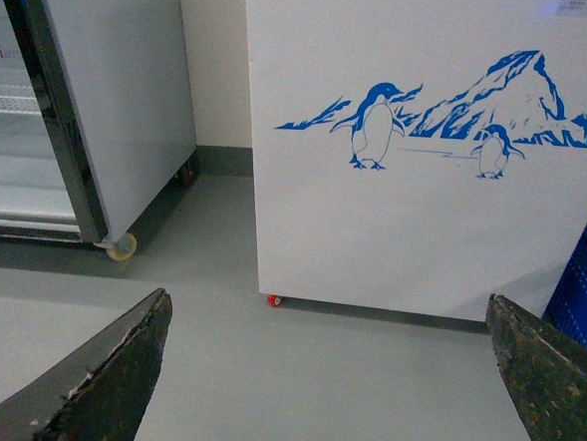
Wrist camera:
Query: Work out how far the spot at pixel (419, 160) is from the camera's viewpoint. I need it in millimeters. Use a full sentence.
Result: The distance between the lens and the spot at pixel (419, 160) is 542 mm.
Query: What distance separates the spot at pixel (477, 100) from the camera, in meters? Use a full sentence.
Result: In camera coordinates, the spot at pixel (477, 100) has a depth of 0.500 m.
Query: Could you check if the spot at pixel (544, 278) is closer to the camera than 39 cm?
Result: no
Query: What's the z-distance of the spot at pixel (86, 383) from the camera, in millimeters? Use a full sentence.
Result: The spot at pixel (86, 383) lies at roughly 66 mm from the camera.
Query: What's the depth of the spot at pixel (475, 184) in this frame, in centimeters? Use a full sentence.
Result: The spot at pixel (475, 184) is at a depth of 55.3 cm.
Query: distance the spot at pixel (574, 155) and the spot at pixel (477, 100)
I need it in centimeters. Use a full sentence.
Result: A string stretched from the spot at pixel (574, 155) to the spot at pixel (477, 100) would measure 14.6 cm.
